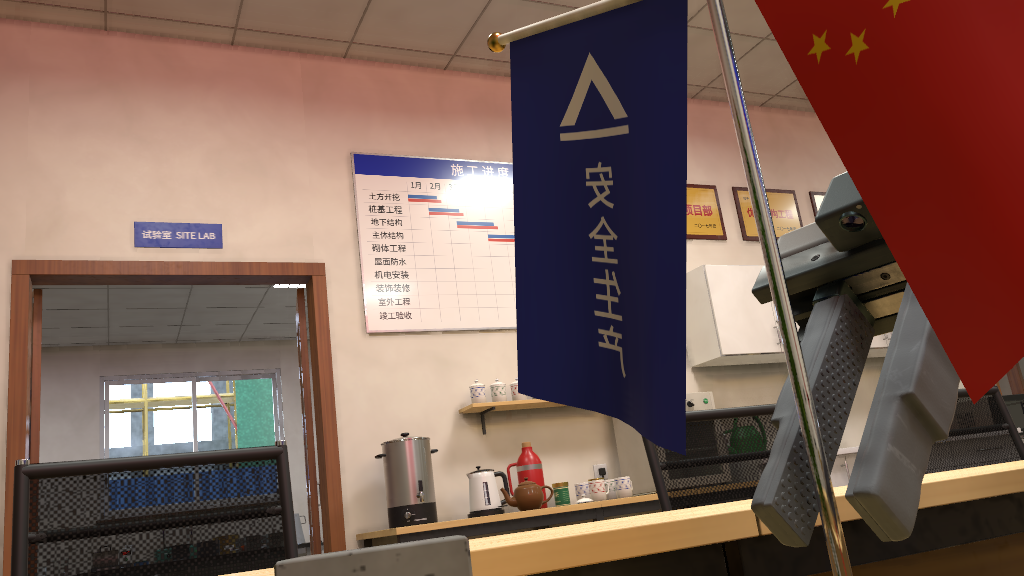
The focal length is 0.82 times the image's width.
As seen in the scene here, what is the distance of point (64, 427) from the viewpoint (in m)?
7.807

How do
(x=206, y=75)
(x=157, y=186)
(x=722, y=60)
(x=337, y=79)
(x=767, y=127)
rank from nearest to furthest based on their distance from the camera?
(x=722, y=60) < (x=157, y=186) < (x=206, y=75) < (x=337, y=79) < (x=767, y=127)

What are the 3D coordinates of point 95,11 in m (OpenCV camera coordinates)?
(-2.030, -1.347, 4.093)

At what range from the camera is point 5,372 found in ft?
11.876

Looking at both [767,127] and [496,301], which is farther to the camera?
[767,127]

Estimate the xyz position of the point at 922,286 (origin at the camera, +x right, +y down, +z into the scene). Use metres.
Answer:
(0.138, -0.001, 0.283)

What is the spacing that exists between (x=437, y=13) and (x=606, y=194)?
4330mm

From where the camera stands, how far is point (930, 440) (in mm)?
303

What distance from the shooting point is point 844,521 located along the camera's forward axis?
2.807 feet

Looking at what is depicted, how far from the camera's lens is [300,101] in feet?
15.031

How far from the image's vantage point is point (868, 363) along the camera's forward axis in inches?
227.46

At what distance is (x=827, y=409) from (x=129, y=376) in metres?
8.777

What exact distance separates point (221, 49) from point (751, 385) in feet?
12.091

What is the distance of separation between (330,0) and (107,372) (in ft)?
17.601

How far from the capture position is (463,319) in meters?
4.581

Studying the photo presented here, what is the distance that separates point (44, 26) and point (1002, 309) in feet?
15.615

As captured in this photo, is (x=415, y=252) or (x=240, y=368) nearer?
(x=415, y=252)

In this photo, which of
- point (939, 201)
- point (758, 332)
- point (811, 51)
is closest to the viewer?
point (939, 201)

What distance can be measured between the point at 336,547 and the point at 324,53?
8.709ft

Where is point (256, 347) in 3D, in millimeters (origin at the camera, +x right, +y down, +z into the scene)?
(-2662, 620, 8752)

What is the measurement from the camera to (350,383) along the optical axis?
423.3 cm

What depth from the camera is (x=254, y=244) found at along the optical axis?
4.240 metres
